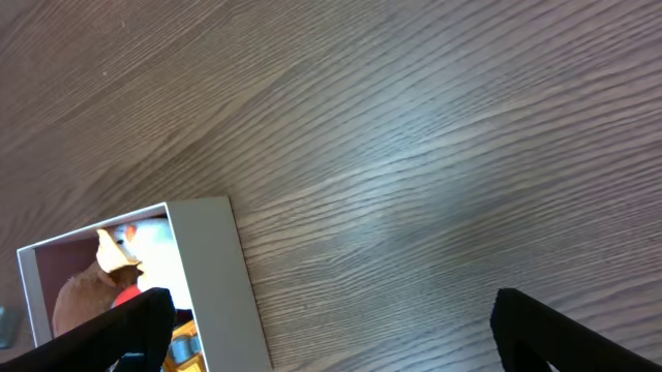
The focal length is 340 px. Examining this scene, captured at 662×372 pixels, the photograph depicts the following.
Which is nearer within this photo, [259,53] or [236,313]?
[236,313]

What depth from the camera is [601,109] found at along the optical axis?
0.867 ft

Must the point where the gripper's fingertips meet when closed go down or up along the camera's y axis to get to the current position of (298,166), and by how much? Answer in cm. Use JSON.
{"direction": "up", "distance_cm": 5.3}

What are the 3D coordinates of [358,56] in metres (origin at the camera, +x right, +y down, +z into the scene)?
(0.029, -0.123, 0.320)

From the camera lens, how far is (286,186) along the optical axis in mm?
344

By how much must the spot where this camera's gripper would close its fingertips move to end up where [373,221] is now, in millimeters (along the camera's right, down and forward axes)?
(44, 0, 224)

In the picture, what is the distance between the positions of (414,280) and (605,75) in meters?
0.229

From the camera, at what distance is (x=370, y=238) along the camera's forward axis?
320mm

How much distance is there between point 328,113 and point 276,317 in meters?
0.218

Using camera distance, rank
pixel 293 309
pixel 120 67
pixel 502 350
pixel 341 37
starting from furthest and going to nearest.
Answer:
pixel 120 67 > pixel 293 309 > pixel 341 37 > pixel 502 350

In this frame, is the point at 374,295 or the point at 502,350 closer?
the point at 502,350

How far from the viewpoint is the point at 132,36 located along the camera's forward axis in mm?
398

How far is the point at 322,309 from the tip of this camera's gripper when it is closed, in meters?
0.258

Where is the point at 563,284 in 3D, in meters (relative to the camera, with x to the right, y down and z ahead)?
(0.194, 0.083, 0.274)

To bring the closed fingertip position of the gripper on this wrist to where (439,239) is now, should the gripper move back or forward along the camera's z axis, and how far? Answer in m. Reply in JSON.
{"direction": "forward", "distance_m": 0.207}

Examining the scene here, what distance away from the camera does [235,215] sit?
1.189 ft

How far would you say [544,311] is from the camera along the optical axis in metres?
0.074

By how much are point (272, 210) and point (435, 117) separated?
184 millimetres

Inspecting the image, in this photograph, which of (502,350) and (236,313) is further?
(236,313)

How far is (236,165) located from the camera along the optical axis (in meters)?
0.361

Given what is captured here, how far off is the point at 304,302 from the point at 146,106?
290 millimetres

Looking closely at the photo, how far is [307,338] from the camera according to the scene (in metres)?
0.341

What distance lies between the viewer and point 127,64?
402 mm

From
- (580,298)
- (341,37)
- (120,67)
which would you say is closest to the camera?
(580,298)

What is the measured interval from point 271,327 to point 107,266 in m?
0.178

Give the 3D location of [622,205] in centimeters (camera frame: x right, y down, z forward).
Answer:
(23.2, 1.6, 26.2)

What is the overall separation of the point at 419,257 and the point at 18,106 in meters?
0.561
